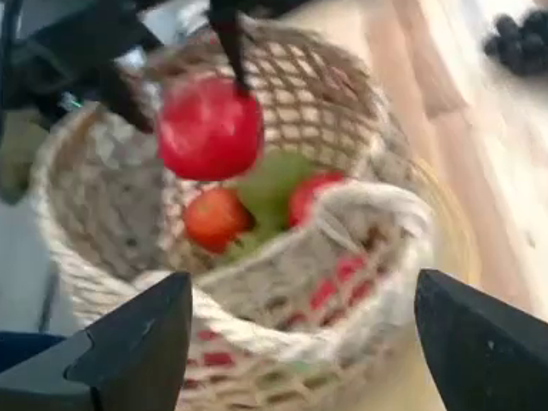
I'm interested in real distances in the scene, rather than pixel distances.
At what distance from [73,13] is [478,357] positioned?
0.23 m

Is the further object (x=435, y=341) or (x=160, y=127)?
(x=160, y=127)

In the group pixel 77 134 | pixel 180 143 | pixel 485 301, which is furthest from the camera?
pixel 77 134

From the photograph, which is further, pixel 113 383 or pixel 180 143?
pixel 180 143

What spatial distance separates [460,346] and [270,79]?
387 millimetres

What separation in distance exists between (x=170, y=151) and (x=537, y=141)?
12.60 inches

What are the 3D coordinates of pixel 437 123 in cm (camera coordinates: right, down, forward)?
(16.7, -8.4, 47.9)

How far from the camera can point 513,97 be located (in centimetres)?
44.8

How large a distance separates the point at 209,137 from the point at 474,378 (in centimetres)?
26.1

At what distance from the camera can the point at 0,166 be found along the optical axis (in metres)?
1.49

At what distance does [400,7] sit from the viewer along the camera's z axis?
584 millimetres

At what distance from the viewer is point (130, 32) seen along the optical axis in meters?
0.24

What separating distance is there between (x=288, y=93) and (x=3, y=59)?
248mm

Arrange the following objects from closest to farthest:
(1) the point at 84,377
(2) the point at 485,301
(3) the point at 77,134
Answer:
(1) the point at 84,377
(2) the point at 485,301
(3) the point at 77,134

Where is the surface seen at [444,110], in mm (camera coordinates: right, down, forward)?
(175, -98, 482)

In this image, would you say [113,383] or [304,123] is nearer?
[113,383]

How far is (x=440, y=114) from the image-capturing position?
481 mm

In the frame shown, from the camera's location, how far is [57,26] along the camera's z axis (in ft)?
0.74

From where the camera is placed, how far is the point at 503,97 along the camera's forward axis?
454 mm

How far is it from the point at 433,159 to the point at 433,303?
0.39m

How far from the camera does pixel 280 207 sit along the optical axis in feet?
1.29

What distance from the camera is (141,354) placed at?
0.239 ft

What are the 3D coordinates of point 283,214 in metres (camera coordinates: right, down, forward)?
(0.008, 0.008, 0.393)
